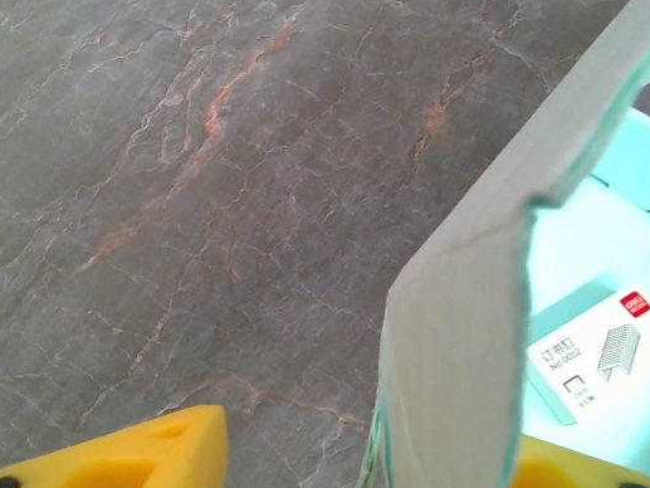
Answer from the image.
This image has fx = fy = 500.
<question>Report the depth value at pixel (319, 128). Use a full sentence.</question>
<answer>Seen from the camera, pixel (319, 128) lies at a depth of 25.1 centimeters.</answer>
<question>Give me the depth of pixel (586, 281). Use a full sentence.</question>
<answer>In this image, the depth of pixel (586, 281) is roughly 21.2 centimeters.</answer>
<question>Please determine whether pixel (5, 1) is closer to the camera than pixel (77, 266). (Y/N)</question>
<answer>N</answer>
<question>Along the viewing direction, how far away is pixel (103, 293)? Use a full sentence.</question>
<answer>From the lens, pixel (103, 293) is about 22.2 centimeters away.</answer>
